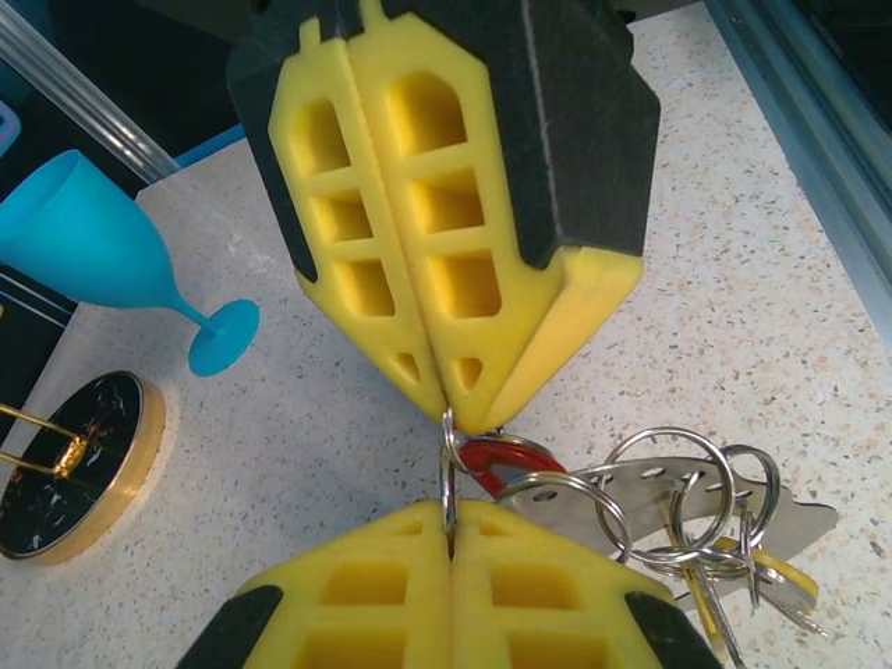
Query: How far must the arm move sideways so the gripper is aligned with the blue goblet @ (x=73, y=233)? Roughly is fine.
Result: 23 centimeters to the left
Query: How far ahead, along the approach direction, is the blue goblet from the gripper fingers? Roughly is fine.
Result: 24 centimeters
